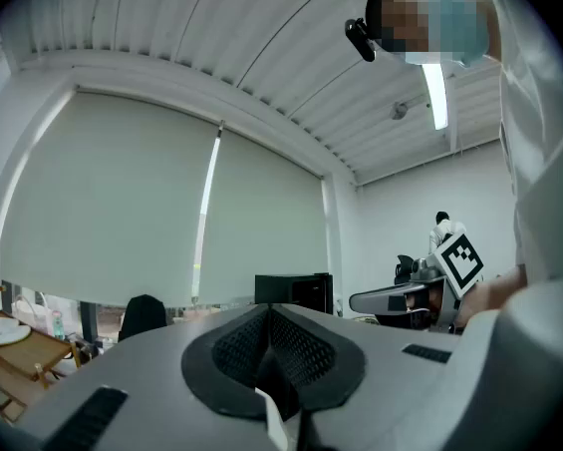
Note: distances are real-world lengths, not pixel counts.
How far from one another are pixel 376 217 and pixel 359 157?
1.15 meters

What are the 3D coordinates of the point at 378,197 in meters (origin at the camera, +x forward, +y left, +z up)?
(2.709, -1.907, 0.562)

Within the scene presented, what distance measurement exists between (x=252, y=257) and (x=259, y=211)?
1.542 ft

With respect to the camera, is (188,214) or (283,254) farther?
(283,254)

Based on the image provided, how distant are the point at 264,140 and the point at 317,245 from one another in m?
1.50

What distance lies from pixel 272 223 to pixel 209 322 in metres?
1.49

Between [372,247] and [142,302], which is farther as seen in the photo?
[372,247]

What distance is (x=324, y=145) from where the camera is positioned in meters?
2.18

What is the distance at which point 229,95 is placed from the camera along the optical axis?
1196mm

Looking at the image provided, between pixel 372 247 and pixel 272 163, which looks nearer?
pixel 272 163

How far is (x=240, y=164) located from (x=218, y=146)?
0.932ft

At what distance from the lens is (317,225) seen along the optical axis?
2.10m

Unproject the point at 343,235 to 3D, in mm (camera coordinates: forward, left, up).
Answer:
(2137, -906, -150)

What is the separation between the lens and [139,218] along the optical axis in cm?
77.8

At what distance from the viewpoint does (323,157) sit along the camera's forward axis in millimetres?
2191

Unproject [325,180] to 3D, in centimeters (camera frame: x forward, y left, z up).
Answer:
(244.3, -73.9, 75.9)

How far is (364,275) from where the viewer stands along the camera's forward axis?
2.52 meters

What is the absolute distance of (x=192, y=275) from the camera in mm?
979

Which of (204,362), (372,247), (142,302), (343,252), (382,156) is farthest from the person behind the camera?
(372,247)

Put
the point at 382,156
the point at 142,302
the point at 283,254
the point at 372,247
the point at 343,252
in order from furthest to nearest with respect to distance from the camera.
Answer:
the point at 372,247, the point at 382,156, the point at 343,252, the point at 283,254, the point at 142,302

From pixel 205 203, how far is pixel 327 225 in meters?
1.74

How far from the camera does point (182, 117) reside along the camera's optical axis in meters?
1.09

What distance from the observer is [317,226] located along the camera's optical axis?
209.8cm
